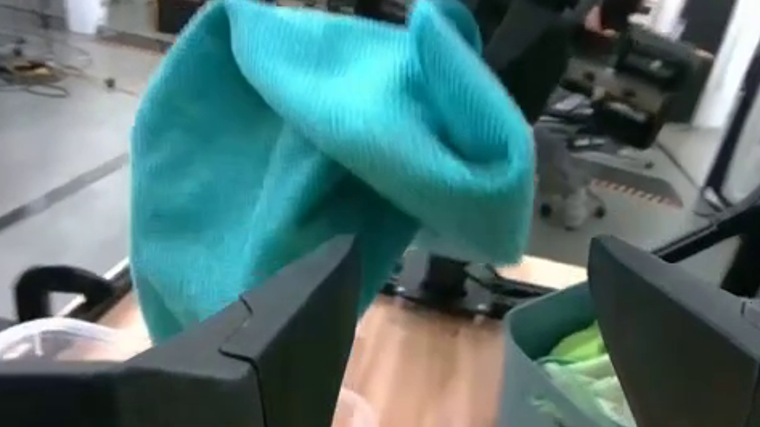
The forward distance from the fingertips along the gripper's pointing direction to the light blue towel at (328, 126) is 41 millimeters.
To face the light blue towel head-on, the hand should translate 39 millimeters left and 18 millimeters up.
